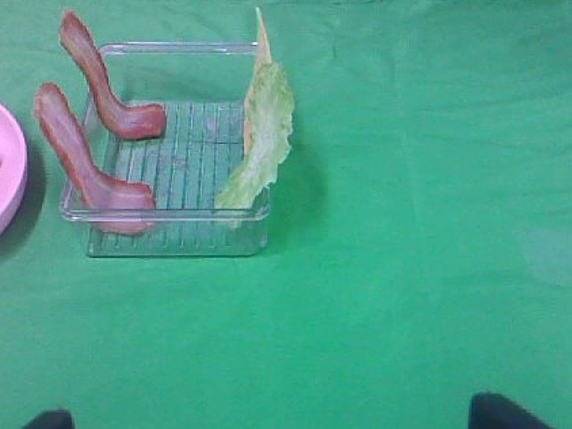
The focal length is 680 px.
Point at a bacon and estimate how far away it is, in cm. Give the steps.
Position in the image: (132, 121)
Opposite edges: (60, 37), (152, 136)
Apparent size = sqrt((152 - 60)^2 + (136 - 37)^2) = 135 px
Real size: about 9.8 cm
Distance = focal length * real size / apparent size = 680 * 9.8 / 135 = 49.4 cm
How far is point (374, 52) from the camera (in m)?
0.612
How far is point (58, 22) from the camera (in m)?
0.637
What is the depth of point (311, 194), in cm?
49.5
